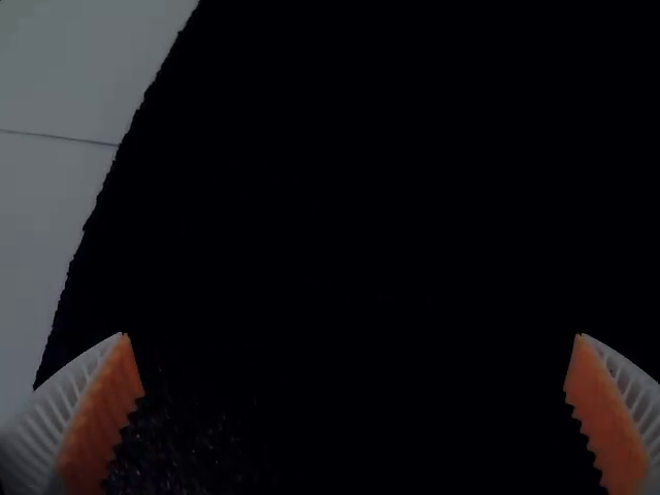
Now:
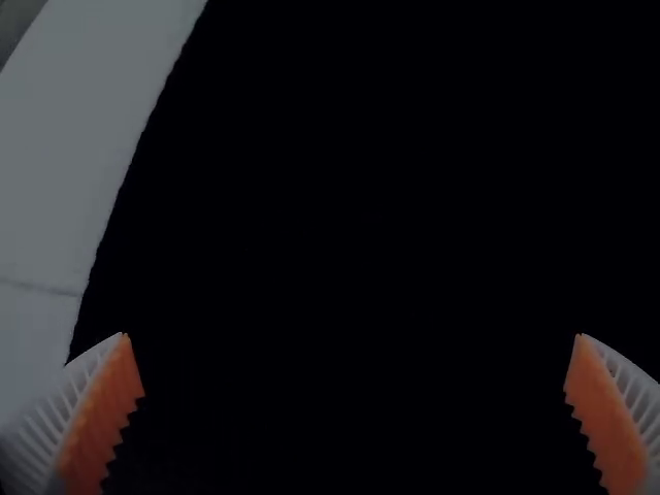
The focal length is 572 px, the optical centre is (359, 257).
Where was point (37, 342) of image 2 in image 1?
[58, 193]
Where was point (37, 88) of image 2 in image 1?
out of view
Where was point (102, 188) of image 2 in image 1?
[166, 24]
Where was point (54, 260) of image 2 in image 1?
[95, 98]
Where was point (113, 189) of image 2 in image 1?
[180, 25]
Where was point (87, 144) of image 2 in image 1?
out of view
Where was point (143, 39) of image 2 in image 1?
out of view
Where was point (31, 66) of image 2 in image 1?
out of view
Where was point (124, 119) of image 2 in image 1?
out of view
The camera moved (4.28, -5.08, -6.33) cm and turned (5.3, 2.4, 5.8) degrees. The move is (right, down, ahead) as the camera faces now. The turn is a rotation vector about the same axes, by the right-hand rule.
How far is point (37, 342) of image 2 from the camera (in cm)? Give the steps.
In image 1: (58, 193)
Lens distortion: too large to triangulate
Depth by eye ≈ 32.2 cm
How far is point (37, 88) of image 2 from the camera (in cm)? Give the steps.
In image 1: out of view, so can't triangulate
Depth by eye ≈ 41.2 cm
